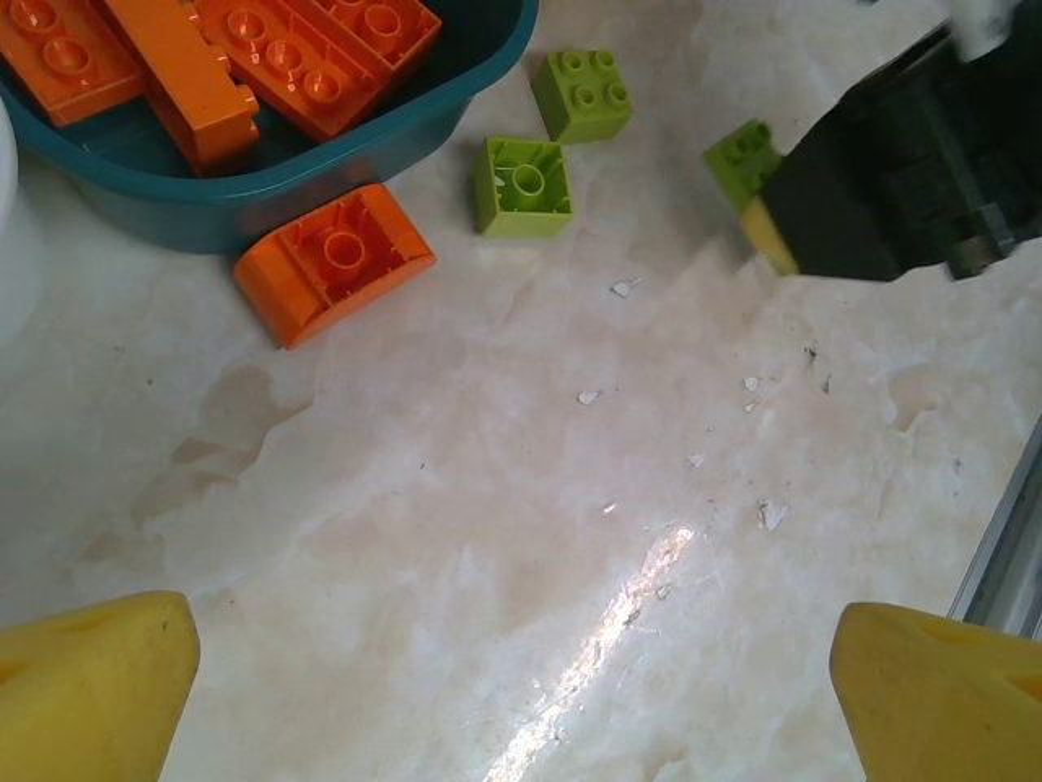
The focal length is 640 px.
Input: Before the grasp: does the small green brick near (580,90) fit within a 0.08 metres grip aperture?
A: Yes
B: No
Output: A
Input: Guess how far the dark teal tray is from the lens.
A: 0.543 metres
B: 0.162 metres
C: 0.994 metres
D: 0.297 metres
Output: B
Input: Find the depth of the small green brick near (580,90).
A: 0.402 metres
B: 0.259 metres
Output: B
